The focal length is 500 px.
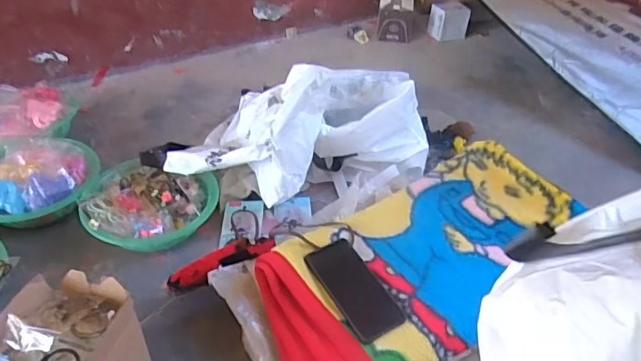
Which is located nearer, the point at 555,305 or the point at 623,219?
the point at 555,305

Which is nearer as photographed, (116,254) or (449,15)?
(116,254)

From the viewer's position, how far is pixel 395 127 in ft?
3.407

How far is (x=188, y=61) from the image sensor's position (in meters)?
1.495

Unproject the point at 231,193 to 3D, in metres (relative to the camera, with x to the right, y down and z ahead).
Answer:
(-0.178, 0.025, 0.986)

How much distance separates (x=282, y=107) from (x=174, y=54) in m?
0.717

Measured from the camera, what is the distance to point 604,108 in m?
1.232

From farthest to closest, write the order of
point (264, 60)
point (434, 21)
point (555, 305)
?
1. point (434, 21)
2. point (264, 60)
3. point (555, 305)

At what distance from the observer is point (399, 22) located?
1635 millimetres

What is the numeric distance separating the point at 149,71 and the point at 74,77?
0.651 ft

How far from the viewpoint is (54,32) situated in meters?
1.247

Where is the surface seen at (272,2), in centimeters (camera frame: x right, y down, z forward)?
(-15.1, -56.0, 155.9)

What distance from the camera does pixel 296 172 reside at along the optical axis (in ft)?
3.075

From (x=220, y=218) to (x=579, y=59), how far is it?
105.1cm

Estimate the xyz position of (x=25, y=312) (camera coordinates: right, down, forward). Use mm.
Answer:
(-351, 156, 583)

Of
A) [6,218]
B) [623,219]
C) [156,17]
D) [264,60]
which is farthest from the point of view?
[264,60]

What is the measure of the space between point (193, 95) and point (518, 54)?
3.391ft

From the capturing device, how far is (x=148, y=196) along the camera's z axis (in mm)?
921

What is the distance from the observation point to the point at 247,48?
157.1 cm

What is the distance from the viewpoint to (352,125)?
99.0 cm

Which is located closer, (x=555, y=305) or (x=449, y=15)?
(x=555, y=305)

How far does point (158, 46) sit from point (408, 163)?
0.825 meters

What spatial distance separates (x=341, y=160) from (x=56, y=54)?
0.820 m
